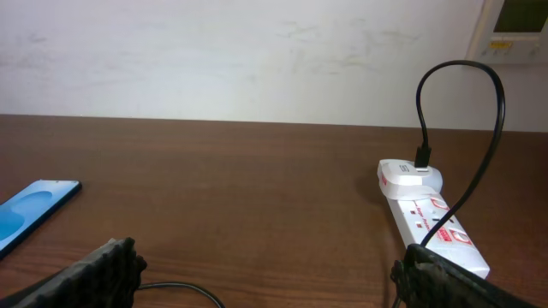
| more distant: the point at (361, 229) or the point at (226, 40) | The point at (226, 40) |
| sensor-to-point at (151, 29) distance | 55.9 centimetres |
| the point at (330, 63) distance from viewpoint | 56.5 centimetres |
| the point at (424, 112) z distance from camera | 59.8 centimetres |
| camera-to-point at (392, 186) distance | 34.8 centimetres |
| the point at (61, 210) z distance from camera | 37.1 centimetres |
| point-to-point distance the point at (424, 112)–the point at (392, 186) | 33.3 centimetres |
